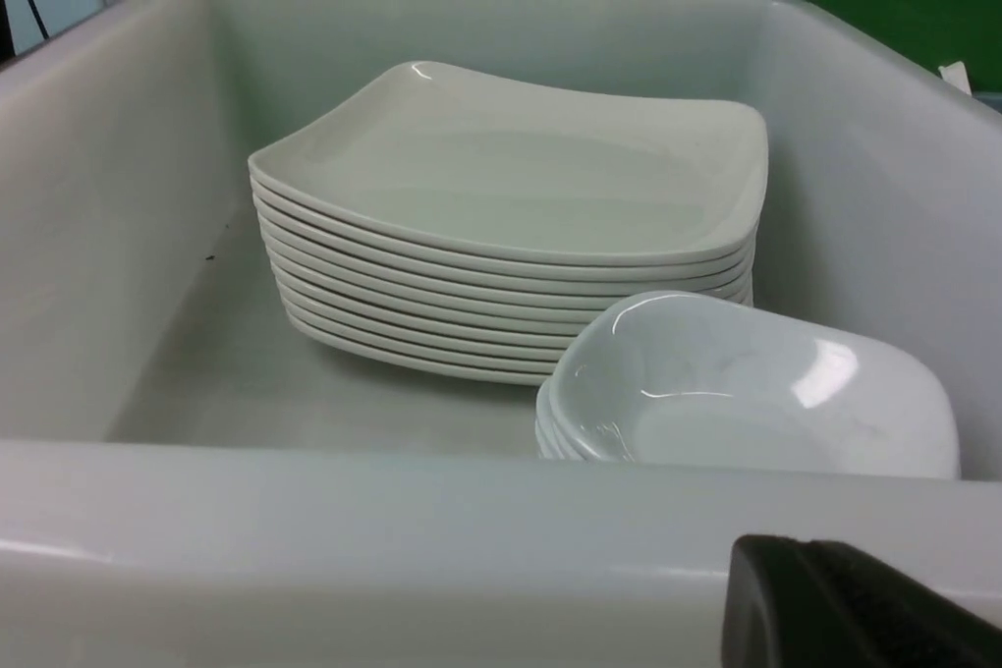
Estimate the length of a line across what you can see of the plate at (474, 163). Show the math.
Actual size ~ 24.3 cm
Edge pixels: (286, 136), (763, 199)
Apparent size = sqrt((763 - 286)**2 + (199 - 136)**2) = 481 px
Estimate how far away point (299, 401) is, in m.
0.426
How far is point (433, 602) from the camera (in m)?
0.137
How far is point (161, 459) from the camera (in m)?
0.156
